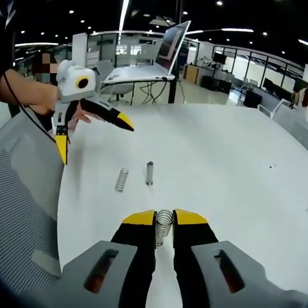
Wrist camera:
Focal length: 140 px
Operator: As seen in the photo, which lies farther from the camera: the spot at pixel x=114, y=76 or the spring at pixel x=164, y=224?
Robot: The spot at pixel x=114, y=76 is deeper.
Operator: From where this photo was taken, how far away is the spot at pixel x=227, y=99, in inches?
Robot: Estimated at 145.2 inches.
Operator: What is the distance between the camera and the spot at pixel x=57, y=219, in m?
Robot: Its depth is about 0.187 metres.
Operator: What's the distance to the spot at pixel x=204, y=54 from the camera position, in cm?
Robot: Maybe 449.6 centimetres.
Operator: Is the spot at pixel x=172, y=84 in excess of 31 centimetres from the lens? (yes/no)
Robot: yes
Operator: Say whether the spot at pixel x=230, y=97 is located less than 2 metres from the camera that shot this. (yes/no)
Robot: no
